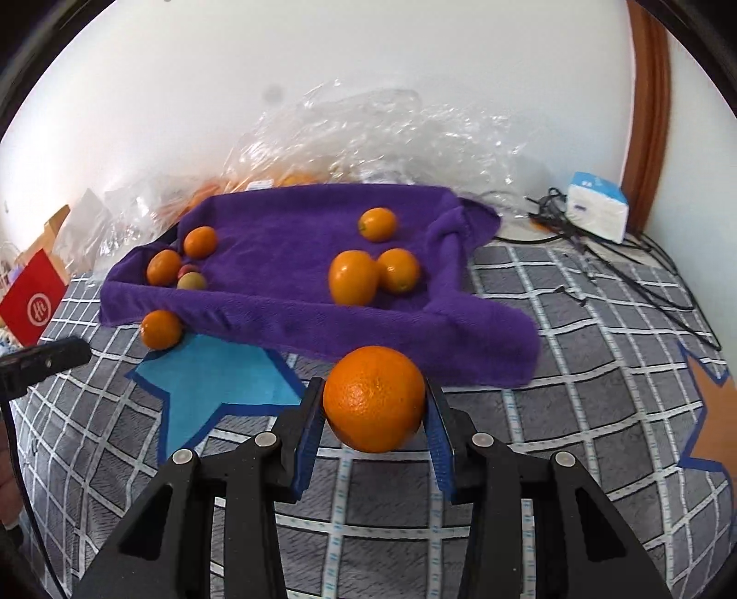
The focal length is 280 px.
Input: Let me know the depth of the bed cover at (x=576, y=332). A rough figure will do.
Output: 6 inches.
Input: Along the camera's depth axis, how much farther is point (x=561, y=228) than the small smooth mandarin at (x=160, y=328)? A rough figure will do.
Output: 4 inches.
Input: Depth check: is point (x=368, y=504) in front of the plush purple towel at (x=286, y=318) from the camera's point of view?
Output: Yep.
Input: Taking point (x=312, y=532) as the closer one, how much farther is point (x=234, y=155)? A rough figure will do.
Output: 10 inches.
Input: Identify whichever of point (x=312, y=463) and point (x=541, y=216) lies farther from the camera.
Output: Point (x=541, y=216).
Input: Measure the small smooth mandarin at (x=160, y=328) to point (x=368, y=504), straight line. A rough figure will do.
Output: 7 inches.
